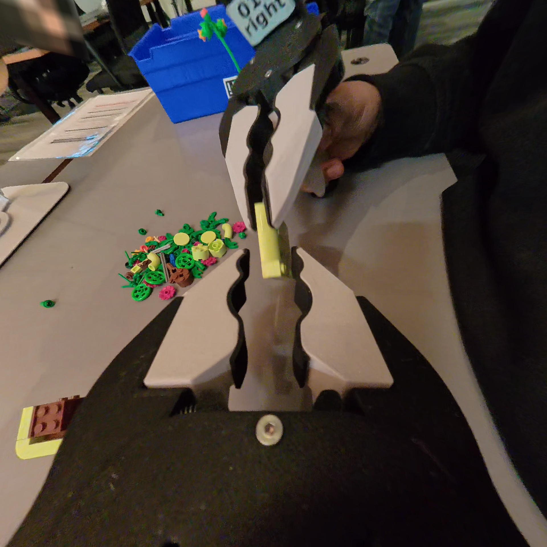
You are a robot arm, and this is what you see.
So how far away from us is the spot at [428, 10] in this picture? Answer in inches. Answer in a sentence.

The camera is separated from the spot at [428, 10] by 104 in.

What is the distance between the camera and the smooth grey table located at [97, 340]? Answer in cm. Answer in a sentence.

Looking through the camera, the smooth grey table located at [97, 340] is about 20 cm away.

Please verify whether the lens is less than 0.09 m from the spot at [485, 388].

No

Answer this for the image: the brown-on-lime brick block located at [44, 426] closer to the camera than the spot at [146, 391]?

No

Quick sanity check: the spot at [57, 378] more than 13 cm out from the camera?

Yes

